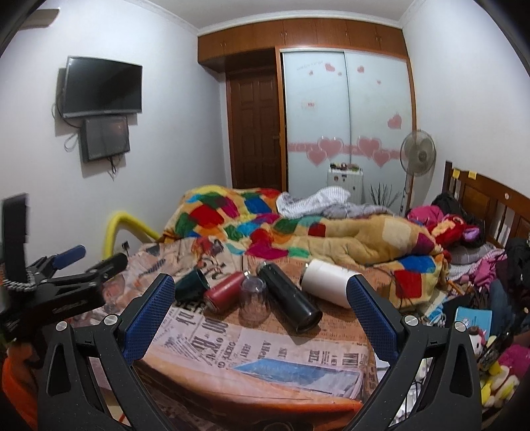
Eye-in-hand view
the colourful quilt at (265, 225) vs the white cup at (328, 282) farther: the colourful quilt
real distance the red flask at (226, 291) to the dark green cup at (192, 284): 9cm
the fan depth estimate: 131cm
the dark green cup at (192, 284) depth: 46cm
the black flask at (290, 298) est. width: 6cm
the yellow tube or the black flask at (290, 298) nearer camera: the black flask
